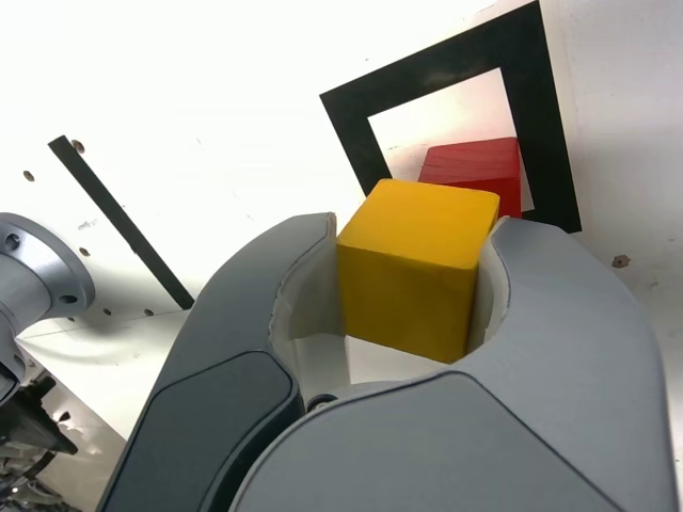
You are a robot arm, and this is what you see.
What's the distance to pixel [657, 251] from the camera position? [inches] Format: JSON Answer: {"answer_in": 7.8}
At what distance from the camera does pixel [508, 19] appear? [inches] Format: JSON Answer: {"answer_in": 6.3}
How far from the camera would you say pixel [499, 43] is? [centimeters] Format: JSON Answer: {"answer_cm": 16.6}
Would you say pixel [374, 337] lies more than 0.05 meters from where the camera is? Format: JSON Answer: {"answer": true}
